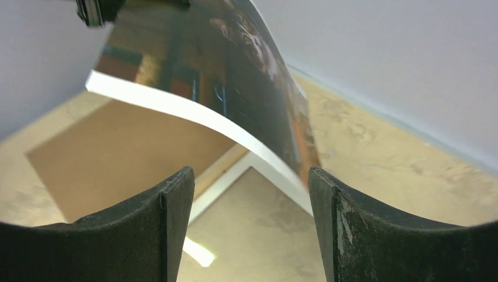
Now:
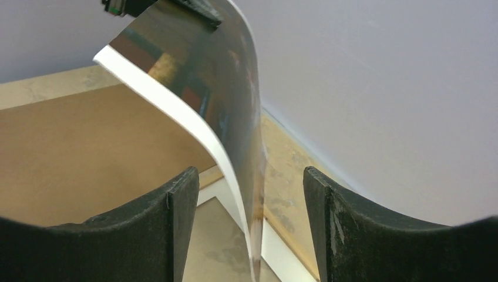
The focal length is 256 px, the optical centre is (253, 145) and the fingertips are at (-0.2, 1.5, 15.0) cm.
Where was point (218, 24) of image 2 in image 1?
[189, 0]
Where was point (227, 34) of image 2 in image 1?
[204, 2]
